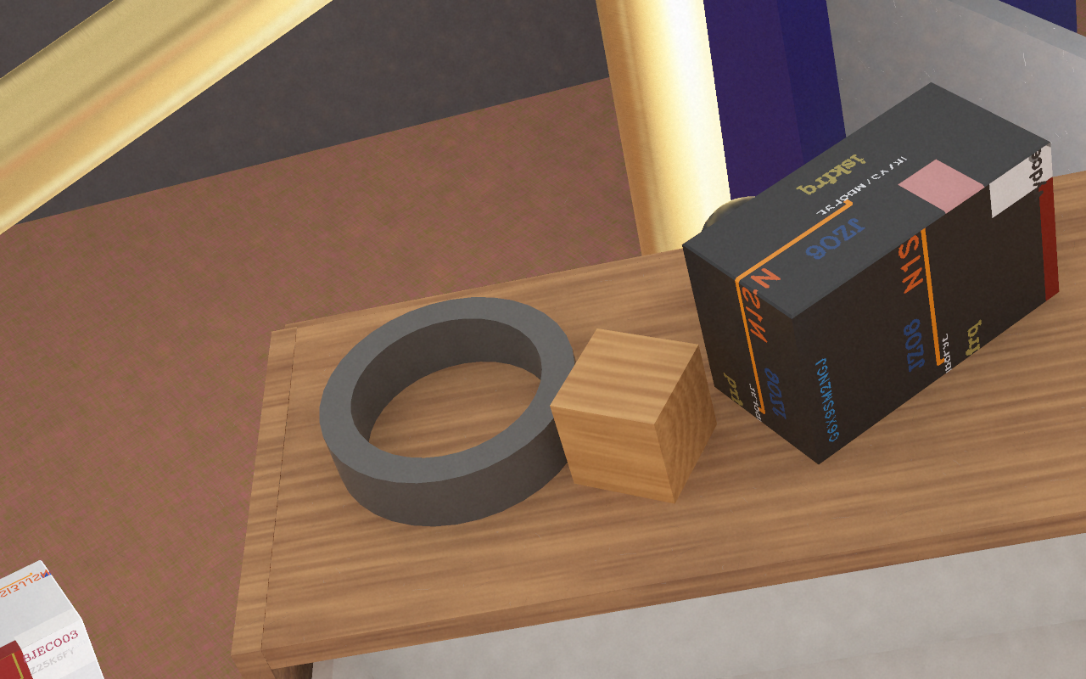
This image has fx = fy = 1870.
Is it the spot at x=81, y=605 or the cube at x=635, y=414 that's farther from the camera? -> the spot at x=81, y=605
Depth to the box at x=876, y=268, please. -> around 2.1 ft
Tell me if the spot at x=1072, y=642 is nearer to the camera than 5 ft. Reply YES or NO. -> YES
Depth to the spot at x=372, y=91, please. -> around 10.9 ft
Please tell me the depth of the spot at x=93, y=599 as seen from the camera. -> around 8.8 ft
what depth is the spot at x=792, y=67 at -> around 7.2 ft
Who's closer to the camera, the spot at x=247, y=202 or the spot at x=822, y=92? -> the spot at x=822, y=92
